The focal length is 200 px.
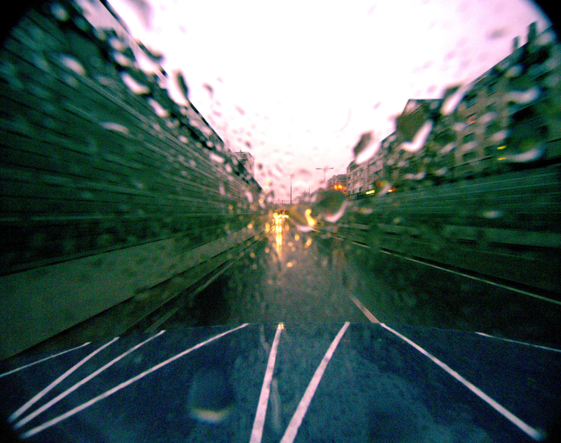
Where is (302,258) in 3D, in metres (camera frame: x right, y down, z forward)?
(0.96, 1.57, 8.97)

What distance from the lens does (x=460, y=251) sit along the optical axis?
50.5ft

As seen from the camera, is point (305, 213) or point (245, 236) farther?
point (305, 213)

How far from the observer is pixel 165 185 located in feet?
15.8

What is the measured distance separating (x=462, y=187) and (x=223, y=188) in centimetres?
1787

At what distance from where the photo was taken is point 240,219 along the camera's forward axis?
526 inches

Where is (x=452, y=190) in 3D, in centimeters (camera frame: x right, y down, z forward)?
(1407, -273, 1624)

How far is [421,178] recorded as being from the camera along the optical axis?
127 feet

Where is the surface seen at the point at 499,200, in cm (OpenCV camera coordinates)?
(1403, -150, 1270)

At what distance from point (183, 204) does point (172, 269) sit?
6.09 ft

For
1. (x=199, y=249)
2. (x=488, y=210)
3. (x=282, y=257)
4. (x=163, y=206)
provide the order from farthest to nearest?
1. (x=488, y=210)
2. (x=282, y=257)
3. (x=199, y=249)
4. (x=163, y=206)

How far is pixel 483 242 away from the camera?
1366 centimetres

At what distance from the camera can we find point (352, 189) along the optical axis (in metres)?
75.6

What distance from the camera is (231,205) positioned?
10.8 metres

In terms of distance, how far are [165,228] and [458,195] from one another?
20.3 metres

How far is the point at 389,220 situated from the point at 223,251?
24.0 meters

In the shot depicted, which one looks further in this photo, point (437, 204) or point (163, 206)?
point (437, 204)

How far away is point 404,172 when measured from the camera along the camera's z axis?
44893 millimetres

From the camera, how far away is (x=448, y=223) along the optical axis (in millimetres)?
16666

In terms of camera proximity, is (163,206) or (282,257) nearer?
(163,206)

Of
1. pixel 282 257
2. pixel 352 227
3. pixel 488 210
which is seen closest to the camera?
pixel 282 257

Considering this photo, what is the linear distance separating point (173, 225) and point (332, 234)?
60.0 feet

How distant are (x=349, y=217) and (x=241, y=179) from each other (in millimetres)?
33370
